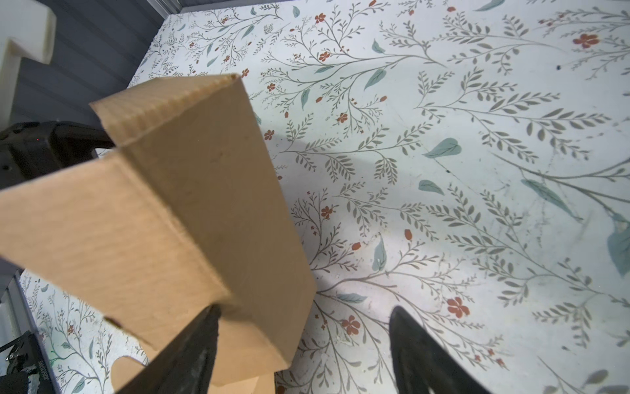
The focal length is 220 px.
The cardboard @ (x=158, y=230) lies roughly 6.7 centimeters from the fingertips.
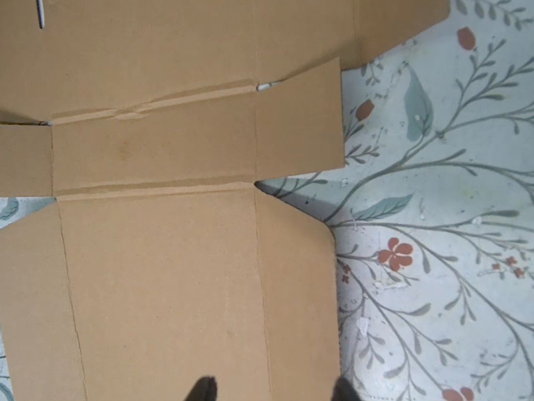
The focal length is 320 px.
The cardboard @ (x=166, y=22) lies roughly 18.8 centimeters from the fingertips.
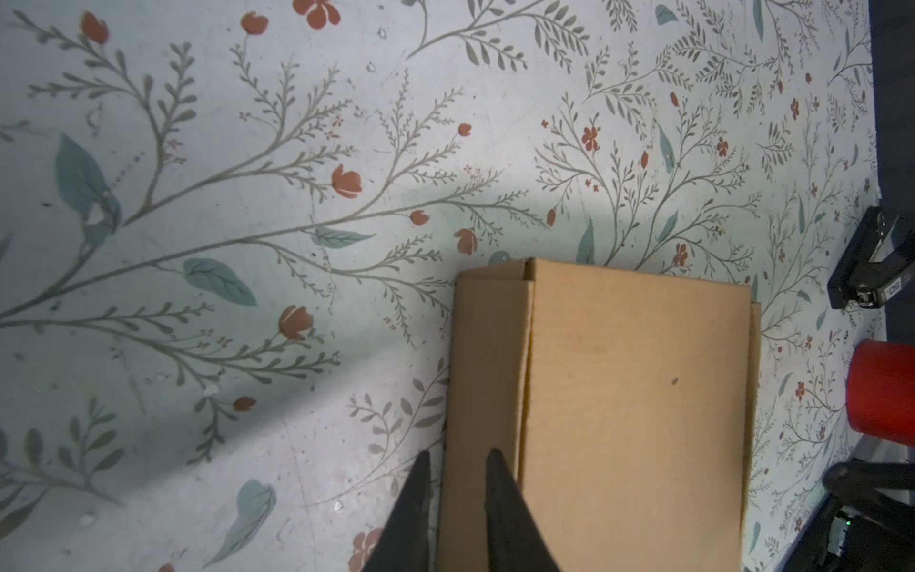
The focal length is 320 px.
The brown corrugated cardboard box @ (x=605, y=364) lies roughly 6.1 centimeters from the fingertips.
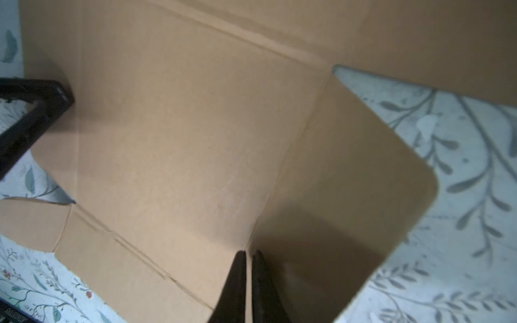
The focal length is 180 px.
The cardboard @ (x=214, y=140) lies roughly 6.3 centimeters from the fingertips.
